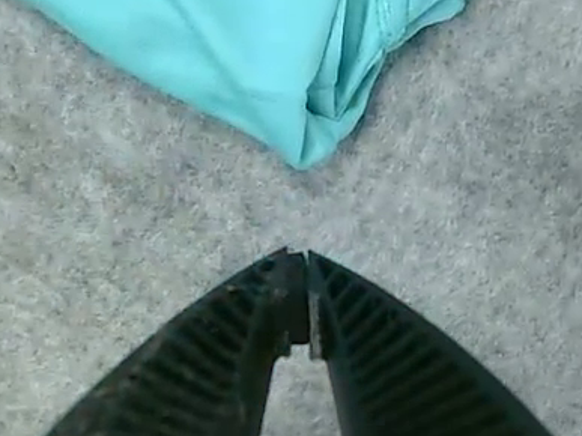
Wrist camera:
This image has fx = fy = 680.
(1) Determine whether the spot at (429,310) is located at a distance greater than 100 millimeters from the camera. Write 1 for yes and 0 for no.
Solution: 1
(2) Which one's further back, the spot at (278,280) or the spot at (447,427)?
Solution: spot at (278,280)
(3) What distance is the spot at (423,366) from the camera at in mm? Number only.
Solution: 100
